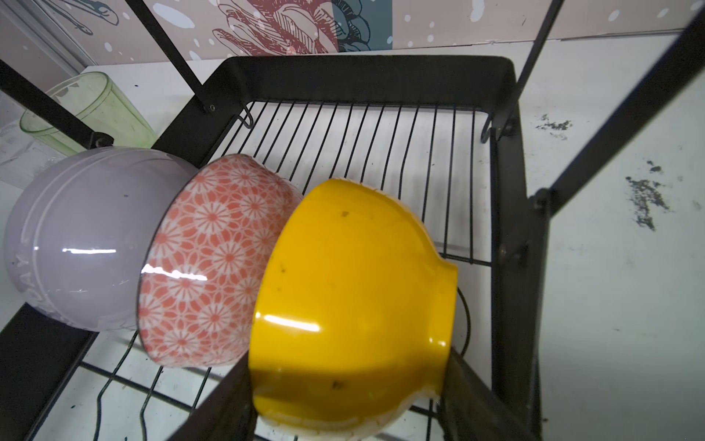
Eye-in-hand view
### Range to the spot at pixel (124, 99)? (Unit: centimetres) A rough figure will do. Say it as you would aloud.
twenty-five centimetres

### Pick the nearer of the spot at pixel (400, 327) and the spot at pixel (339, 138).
the spot at pixel (400, 327)

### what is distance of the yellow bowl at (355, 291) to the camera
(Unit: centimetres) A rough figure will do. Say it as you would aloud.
seven centimetres

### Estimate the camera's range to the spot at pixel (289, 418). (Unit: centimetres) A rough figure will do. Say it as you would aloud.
eight centimetres

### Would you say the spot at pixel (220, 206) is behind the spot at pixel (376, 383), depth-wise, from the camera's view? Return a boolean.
true

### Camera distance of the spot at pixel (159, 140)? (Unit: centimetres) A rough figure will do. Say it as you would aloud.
twenty-two centimetres

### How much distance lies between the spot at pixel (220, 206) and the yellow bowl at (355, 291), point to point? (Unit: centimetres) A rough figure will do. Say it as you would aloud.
seven centimetres

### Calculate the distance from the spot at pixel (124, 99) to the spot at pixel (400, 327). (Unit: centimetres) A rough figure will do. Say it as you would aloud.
thirty-four centimetres

